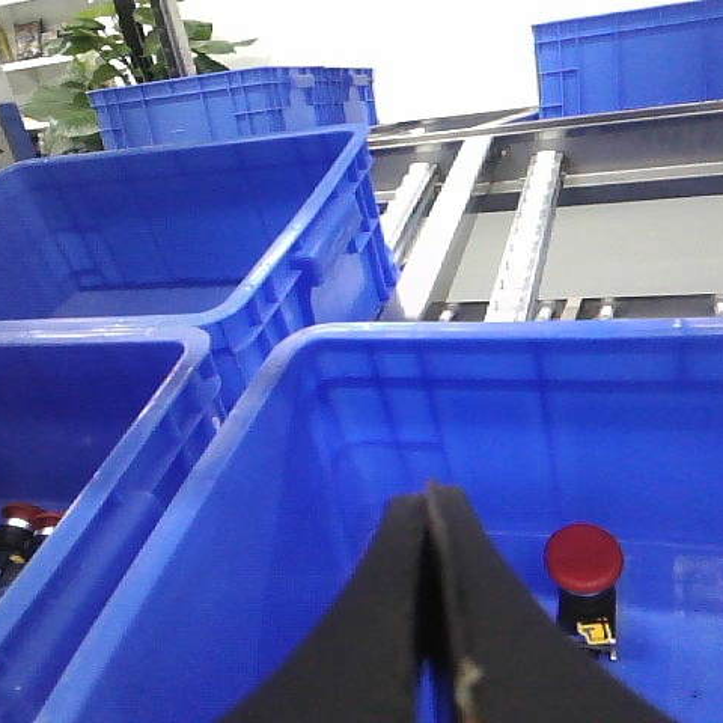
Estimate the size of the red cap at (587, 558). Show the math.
True size ≈ 3.6 cm
Endpoints: (546, 558), (622, 558)
Size in pixels = 622 − 546 = 76 px
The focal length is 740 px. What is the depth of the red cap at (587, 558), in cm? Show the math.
Distance from the camera = focal length × true size / size in pixels = 740 × 3.6 / 76 = 35.1 cm
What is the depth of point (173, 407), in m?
0.39
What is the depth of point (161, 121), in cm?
140.6
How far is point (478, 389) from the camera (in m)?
0.40
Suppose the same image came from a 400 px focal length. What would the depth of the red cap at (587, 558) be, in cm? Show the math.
Distance from the camera = focal length × true size / size in pixels = 400 × 3.6 / 76 = 18.9 cm
